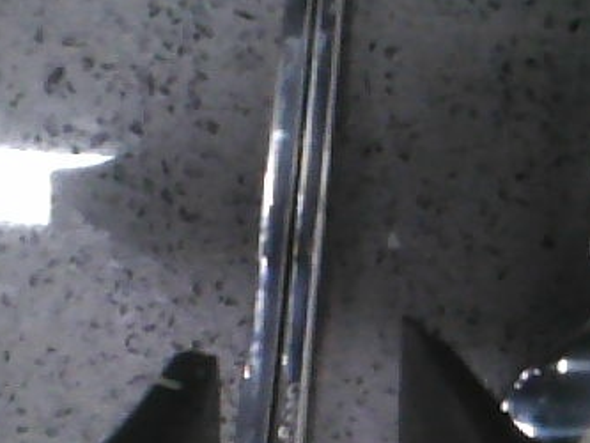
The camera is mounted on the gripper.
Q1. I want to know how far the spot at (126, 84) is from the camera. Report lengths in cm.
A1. 16.1 cm

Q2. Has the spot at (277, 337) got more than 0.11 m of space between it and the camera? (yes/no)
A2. Yes

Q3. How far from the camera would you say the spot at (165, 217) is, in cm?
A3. 16.7 cm

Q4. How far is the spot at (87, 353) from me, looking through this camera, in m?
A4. 0.174 m

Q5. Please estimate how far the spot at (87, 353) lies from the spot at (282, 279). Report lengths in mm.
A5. 41 mm

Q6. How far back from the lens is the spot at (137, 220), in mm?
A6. 167 mm

